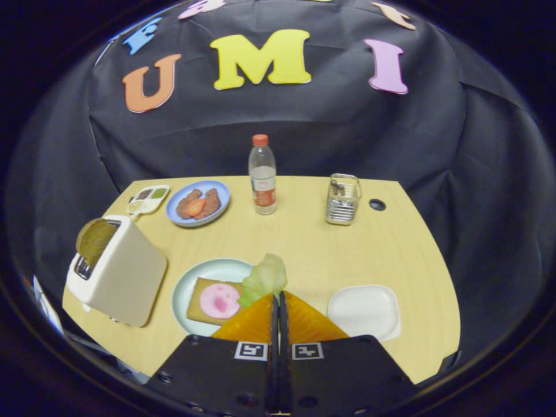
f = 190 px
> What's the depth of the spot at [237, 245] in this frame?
41.8 cm.
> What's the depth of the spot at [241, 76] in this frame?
48.9 cm.
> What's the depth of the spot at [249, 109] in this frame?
58.4 cm.
